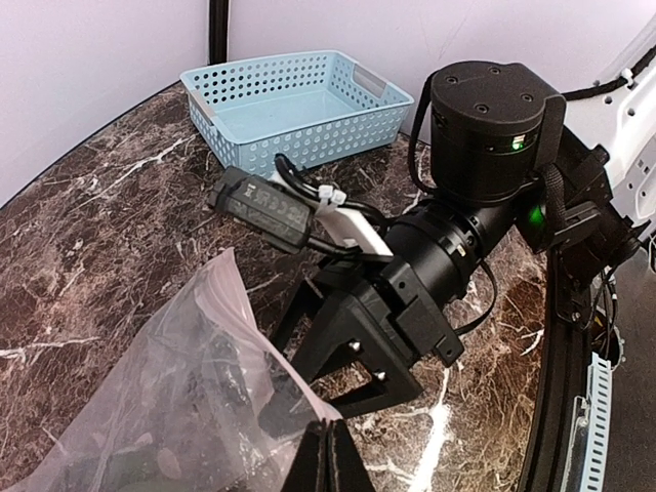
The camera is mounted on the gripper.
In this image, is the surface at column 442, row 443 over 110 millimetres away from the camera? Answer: yes
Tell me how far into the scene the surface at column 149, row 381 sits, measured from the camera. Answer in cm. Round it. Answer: 26 centimetres
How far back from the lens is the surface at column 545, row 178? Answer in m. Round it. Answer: 0.17 metres
